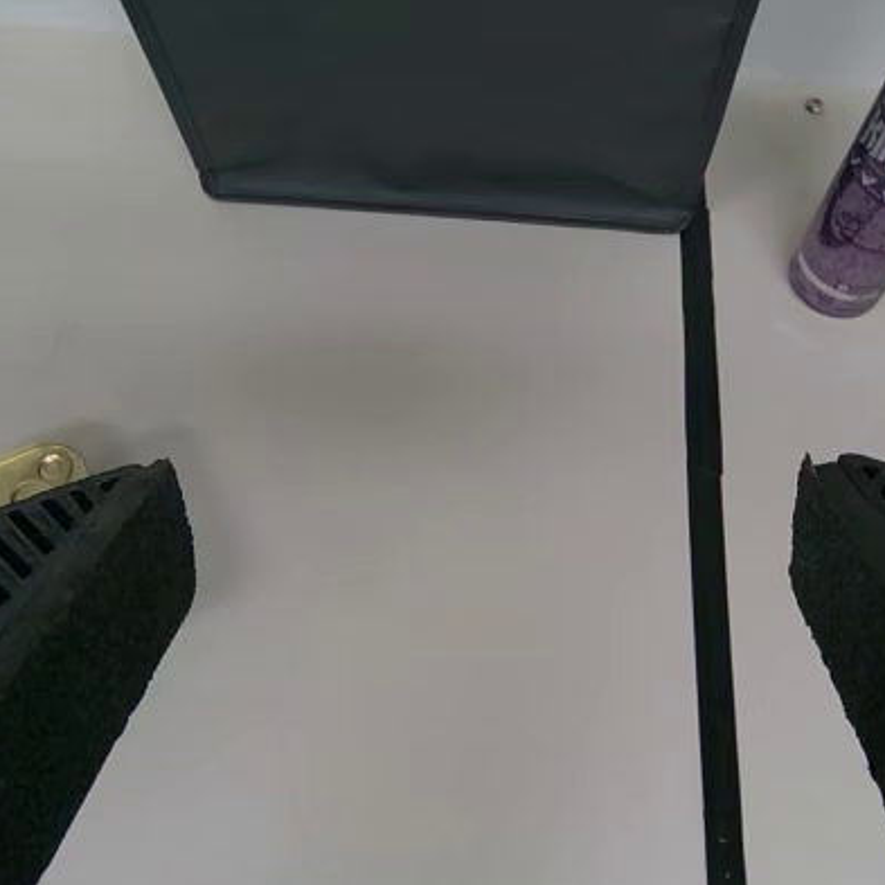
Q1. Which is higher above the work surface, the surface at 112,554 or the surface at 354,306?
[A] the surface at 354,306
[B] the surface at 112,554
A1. B

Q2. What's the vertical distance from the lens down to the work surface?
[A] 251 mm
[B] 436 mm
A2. B

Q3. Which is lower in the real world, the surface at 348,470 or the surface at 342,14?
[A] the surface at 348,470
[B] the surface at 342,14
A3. A

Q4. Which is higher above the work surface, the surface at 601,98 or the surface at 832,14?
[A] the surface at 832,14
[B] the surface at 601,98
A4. B

